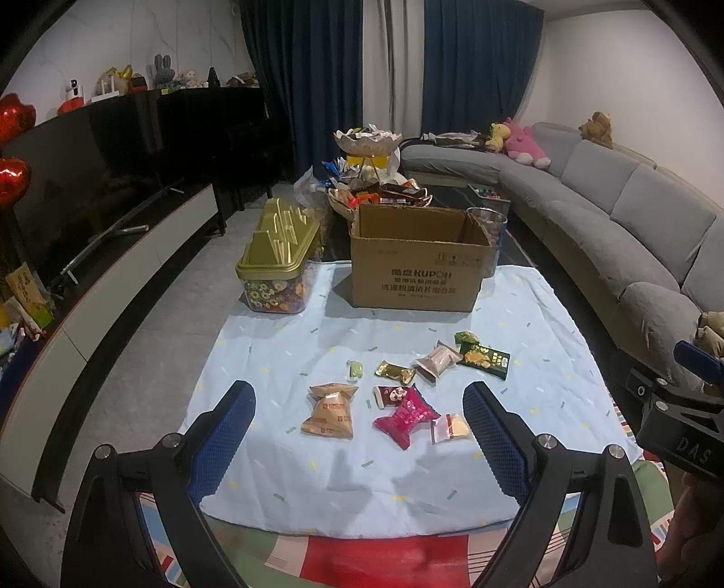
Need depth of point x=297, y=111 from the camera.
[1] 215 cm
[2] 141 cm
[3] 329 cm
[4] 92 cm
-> [1] 215 cm
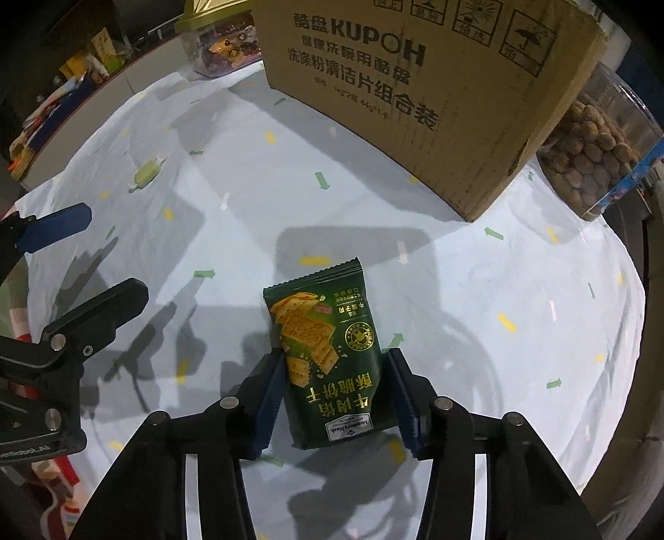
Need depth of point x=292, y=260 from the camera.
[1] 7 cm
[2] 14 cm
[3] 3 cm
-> [2] 14 cm
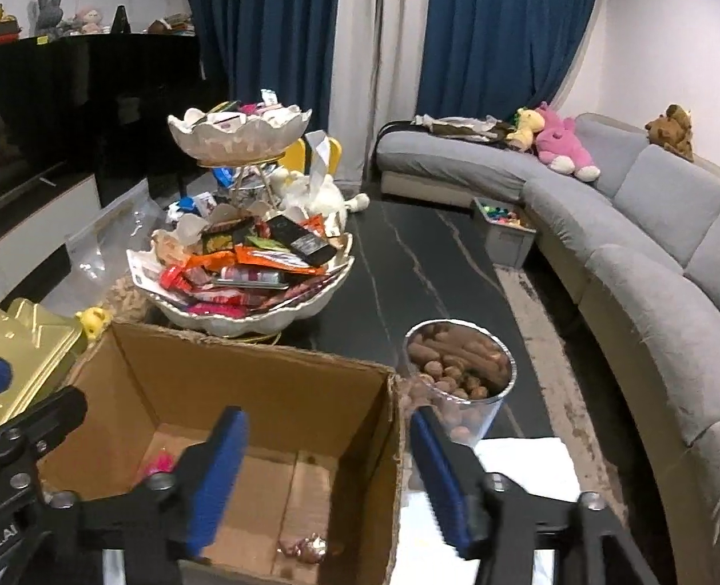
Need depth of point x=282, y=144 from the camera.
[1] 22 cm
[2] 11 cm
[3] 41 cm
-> [3] 41 cm
